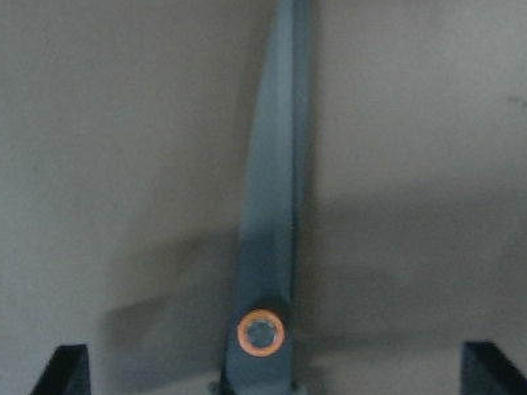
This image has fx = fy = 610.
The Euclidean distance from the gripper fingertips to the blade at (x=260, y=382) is 0.6 inches.
